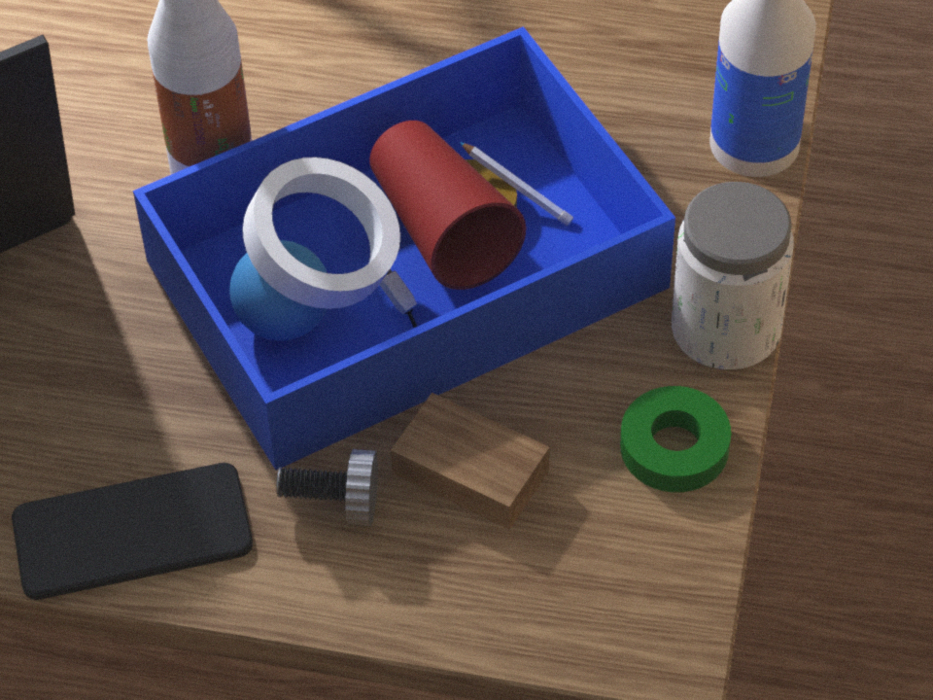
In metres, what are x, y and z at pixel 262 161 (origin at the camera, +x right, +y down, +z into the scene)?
(-0.139, -0.128, 1.657)

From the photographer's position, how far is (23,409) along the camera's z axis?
1608 mm

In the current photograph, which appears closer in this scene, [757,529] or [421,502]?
[421,502]

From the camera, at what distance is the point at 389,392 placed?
157.6cm

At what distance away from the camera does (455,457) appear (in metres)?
1.546

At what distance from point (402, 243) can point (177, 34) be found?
218mm

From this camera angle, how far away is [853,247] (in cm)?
263.7

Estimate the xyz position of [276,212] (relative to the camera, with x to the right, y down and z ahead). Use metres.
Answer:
(-0.133, -0.096, 1.700)

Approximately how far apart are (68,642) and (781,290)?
1.044 metres

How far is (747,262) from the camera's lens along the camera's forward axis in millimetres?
1523

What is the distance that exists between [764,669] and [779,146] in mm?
782

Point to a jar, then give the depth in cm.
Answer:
(732, 275), 153.6 cm

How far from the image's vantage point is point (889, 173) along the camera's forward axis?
8.853ft

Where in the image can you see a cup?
[441,200]

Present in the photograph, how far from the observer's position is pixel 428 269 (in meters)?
1.667

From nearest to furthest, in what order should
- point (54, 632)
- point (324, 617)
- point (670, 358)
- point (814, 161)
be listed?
point (324, 617), point (670, 358), point (54, 632), point (814, 161)

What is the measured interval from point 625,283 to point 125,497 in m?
0.359

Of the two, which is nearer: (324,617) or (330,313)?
(324,617)

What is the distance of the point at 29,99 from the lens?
61.32 inches
